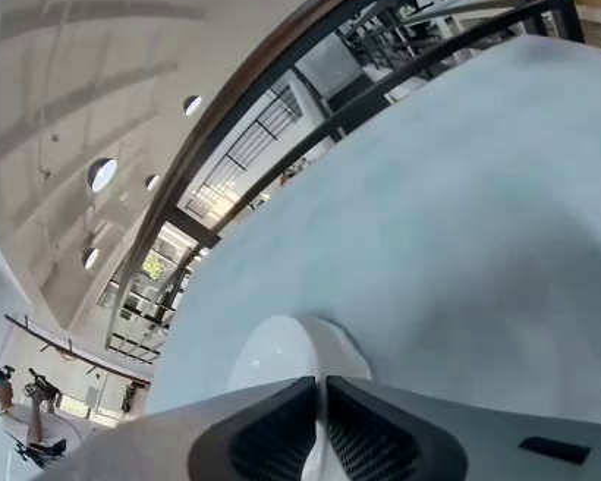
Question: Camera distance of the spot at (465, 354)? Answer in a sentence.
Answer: The distance between the lens and the spot at (465, 354) is 8.8 centimetres.

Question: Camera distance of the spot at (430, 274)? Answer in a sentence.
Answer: The distance between the lens and the spot at (430, 274) is 13.1 centimetres.

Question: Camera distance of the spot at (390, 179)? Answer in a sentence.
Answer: The distance between the lens and the spot at (390, 179) is 22.4 centimetres.

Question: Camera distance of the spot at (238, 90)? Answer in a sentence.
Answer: The distance between the lens and the spot at (238, 90) is 45.1 centimetres.

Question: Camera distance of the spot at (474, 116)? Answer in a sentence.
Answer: The distance between the lens and the spot at (474, 116) is 18.4 centimetres.

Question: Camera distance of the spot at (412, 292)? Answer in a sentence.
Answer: The distance between the lens and the spot at (412, 292) is 13.3 centimetres.

